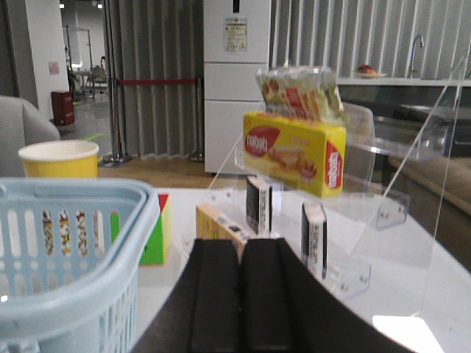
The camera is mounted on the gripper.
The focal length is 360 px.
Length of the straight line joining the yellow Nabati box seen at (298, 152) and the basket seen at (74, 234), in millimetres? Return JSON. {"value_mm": 302}
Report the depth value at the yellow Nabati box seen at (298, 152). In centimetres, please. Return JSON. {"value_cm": 50.5}
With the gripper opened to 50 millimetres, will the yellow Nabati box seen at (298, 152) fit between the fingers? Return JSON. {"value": false}
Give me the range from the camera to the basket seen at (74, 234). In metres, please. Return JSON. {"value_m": 0.418}
